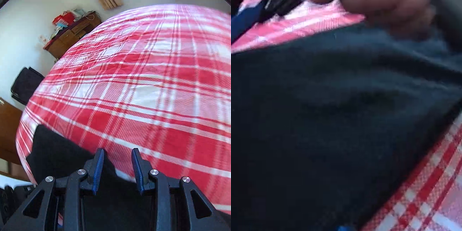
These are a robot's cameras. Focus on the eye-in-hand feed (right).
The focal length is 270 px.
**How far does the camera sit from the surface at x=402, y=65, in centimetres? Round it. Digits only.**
26

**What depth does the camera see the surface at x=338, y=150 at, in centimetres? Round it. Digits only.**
16

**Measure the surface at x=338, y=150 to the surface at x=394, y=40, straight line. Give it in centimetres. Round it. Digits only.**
18

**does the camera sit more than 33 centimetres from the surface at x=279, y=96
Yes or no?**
no

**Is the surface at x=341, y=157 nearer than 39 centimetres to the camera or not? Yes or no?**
yes

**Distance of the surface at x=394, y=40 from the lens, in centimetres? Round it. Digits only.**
29

